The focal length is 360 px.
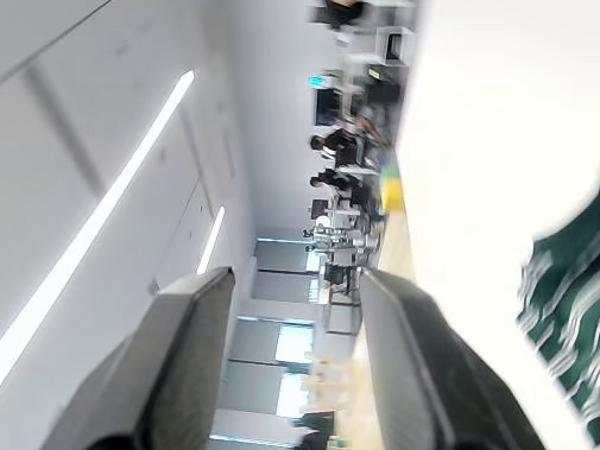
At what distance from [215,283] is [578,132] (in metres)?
0.28

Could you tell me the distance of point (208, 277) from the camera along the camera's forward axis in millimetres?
82

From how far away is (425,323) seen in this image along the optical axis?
0.07 m

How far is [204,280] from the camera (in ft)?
0.26

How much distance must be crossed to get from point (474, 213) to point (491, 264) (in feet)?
0.24

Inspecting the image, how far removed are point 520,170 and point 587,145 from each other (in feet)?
0.27

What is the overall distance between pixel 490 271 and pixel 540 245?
0.287 ft

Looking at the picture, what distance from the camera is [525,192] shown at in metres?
0.31

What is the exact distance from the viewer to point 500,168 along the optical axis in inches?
14.14

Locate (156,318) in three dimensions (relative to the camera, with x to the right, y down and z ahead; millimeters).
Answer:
(-27, 18, 65)

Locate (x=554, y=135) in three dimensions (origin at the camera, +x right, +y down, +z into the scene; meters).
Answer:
(0.189, -0.066, 0.280)

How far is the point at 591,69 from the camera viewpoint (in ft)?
0.80

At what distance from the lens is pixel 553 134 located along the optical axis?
0.28 metres

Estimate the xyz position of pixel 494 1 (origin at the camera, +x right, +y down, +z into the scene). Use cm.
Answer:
(20.3, -23.3, 39.5)

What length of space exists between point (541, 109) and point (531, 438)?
318 mm

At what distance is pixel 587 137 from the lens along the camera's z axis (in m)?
0.24

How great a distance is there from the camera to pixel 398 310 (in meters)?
0.07
